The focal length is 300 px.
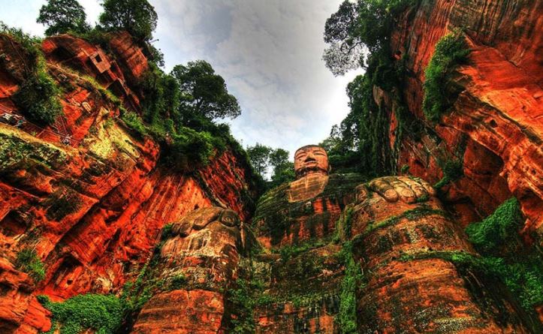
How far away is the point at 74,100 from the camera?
13922 mm

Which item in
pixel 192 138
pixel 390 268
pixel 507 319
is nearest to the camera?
pixel 507 319

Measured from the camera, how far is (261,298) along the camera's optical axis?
539 inches

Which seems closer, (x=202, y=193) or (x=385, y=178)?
(x=385, y=178)

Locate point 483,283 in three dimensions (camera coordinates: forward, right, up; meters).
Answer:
(9.88, 6.97, -3.83)

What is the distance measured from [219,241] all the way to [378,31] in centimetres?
1613

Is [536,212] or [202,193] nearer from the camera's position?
[536,212]

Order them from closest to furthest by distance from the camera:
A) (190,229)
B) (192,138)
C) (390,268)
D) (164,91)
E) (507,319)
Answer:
(507,319) → (390,268) → (190,229) → (192,138) → (164,91)

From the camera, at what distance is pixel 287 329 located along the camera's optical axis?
12242mm

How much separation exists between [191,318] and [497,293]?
34.3 ft

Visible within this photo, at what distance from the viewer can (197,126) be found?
27641 millimetres

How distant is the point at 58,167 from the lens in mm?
11266

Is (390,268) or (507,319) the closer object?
(507,319)

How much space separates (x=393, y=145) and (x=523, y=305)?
13.5m

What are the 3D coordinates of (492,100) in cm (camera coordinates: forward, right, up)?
(1057, 777, 233)

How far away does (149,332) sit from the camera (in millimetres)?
10922

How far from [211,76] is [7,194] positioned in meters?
23.9

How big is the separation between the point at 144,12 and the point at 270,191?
1728 centimetres

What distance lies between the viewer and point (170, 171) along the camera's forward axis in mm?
18703

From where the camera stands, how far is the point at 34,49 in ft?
39.9

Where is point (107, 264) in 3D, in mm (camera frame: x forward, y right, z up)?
(13961, -7649, -4541)

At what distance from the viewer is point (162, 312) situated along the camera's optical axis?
1147 centimetres

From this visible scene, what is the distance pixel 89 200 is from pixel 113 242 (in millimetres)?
3115
